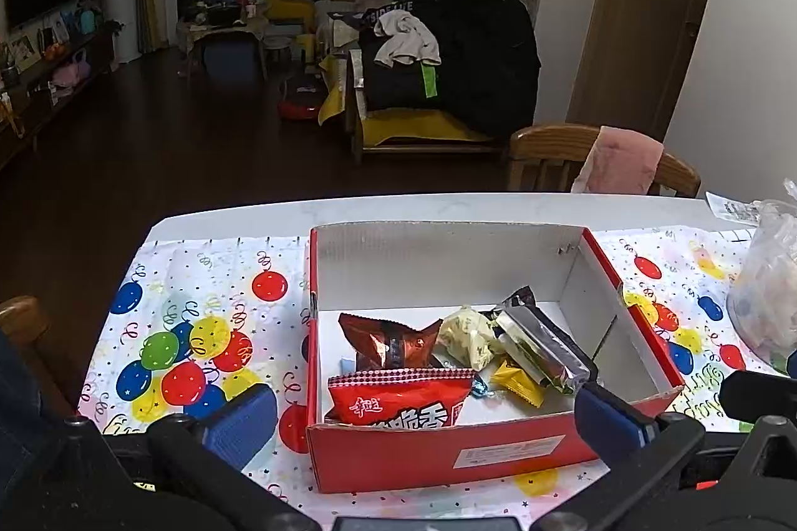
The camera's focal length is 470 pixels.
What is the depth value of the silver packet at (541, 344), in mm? Approximately 401 mm.
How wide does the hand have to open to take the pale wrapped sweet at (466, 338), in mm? I'd put it at 56 mm.
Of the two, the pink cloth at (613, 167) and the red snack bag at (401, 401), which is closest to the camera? Closer: the red snack bag
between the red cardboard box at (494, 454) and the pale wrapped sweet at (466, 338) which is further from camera The pale wrapped sweet is further away.
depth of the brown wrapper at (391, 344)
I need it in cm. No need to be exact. That's 35 cm.
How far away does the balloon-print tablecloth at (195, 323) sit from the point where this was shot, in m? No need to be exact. The camera is 0.45 m from the balloon-print tablecloth at (195, 323).
